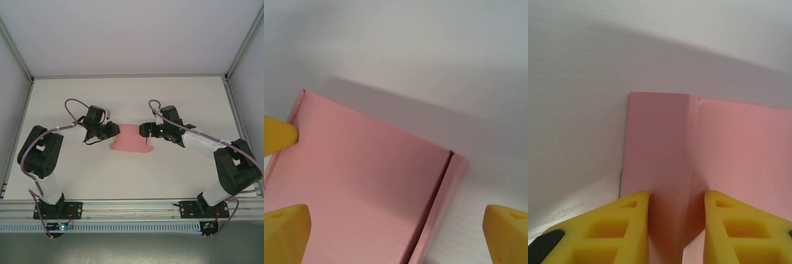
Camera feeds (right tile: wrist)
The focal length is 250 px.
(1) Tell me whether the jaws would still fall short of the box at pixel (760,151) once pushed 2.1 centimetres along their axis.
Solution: Yep
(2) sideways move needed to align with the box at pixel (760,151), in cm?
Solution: Right by 4 centimetres
